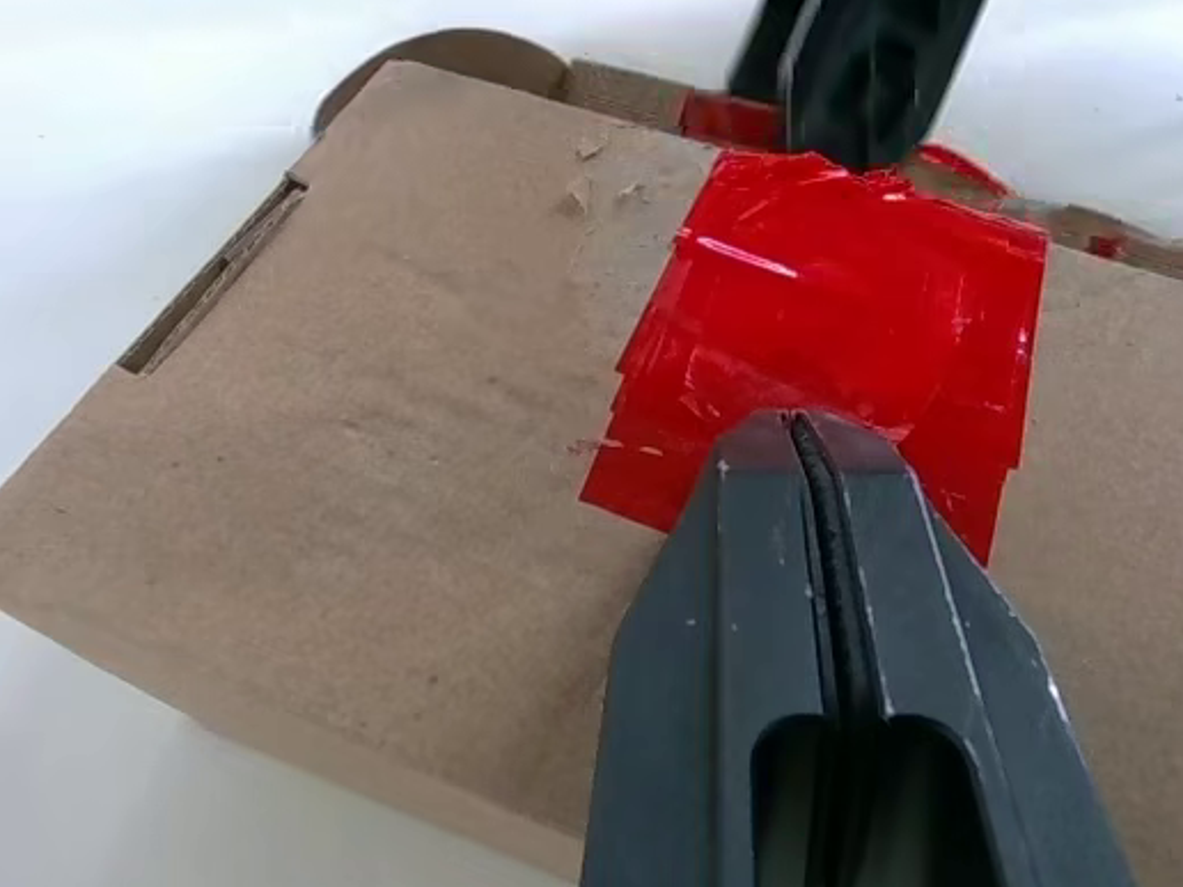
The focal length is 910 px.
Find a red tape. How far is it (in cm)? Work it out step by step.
Position in the image: (835, 324)
Edge pixels: (639, 321), (1026, 409)
Span in the image = sqrt((1026 - 639)**2 + (409 - 321)**2) = 397 px
Real span ~ 4.9 cm
Distance = focal length * real span / span in the image = 910 * 4.9 / 397 = 11.2 cm
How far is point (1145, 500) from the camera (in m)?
0.104
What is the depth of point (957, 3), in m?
0.134
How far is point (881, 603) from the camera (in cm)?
6.4
